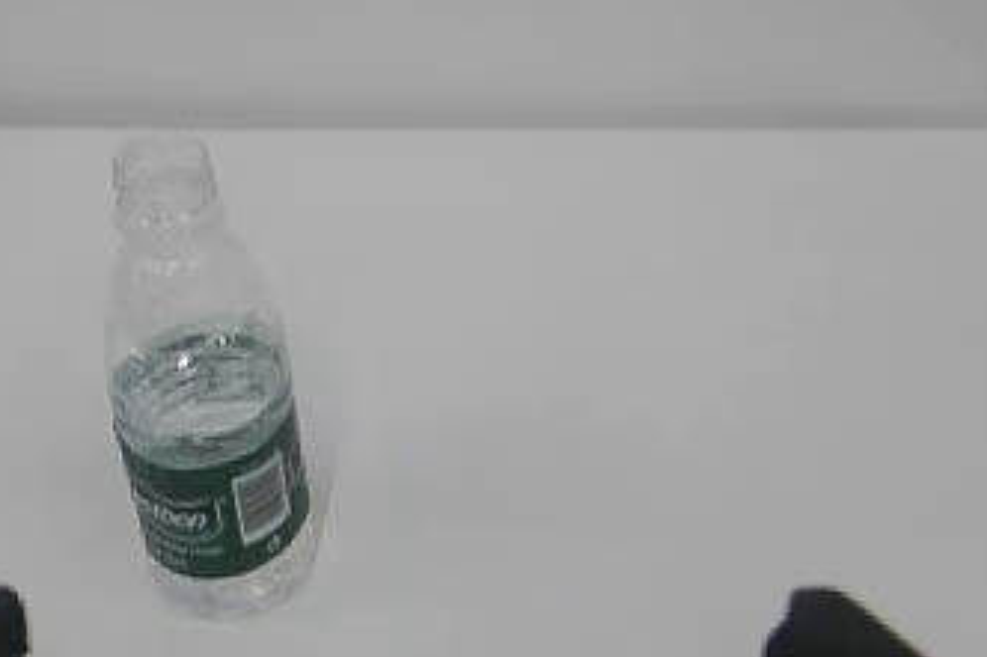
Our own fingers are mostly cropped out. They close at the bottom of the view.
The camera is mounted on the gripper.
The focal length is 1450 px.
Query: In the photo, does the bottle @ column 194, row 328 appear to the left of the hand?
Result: Yes
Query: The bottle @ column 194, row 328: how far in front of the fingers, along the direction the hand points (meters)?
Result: 0.326
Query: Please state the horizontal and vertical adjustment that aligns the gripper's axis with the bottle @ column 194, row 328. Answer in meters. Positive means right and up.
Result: (-0.054, -0.115)
